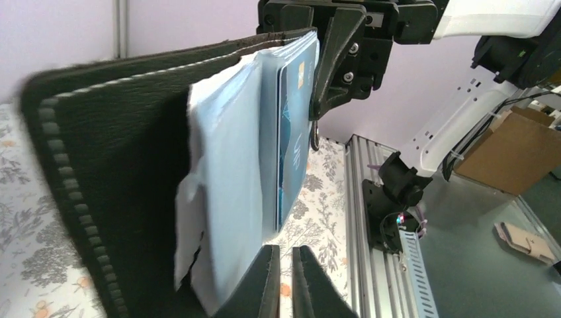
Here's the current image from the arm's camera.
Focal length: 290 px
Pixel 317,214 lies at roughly 22.7 inches from the camera.
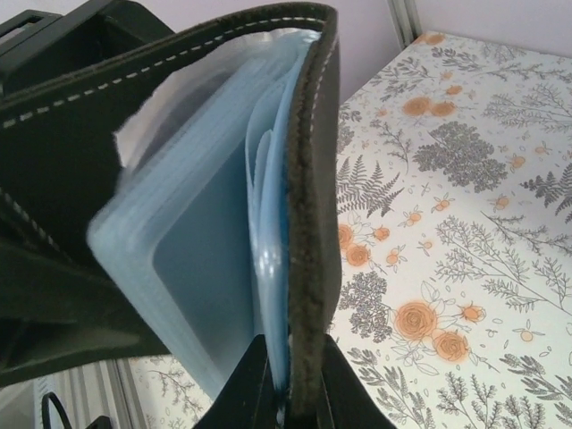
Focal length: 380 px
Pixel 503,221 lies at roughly 15.9 inches from the camera.
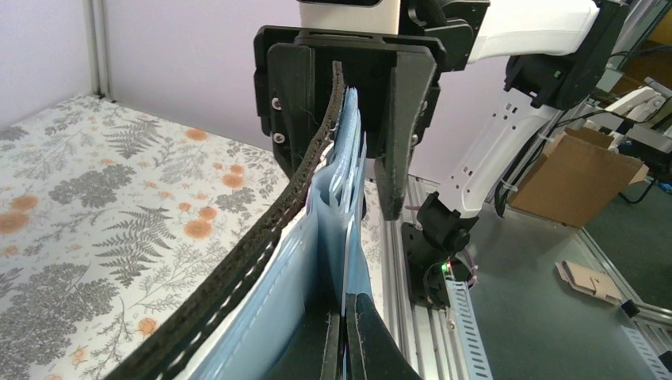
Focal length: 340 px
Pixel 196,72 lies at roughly 30.7 inches from the camera.
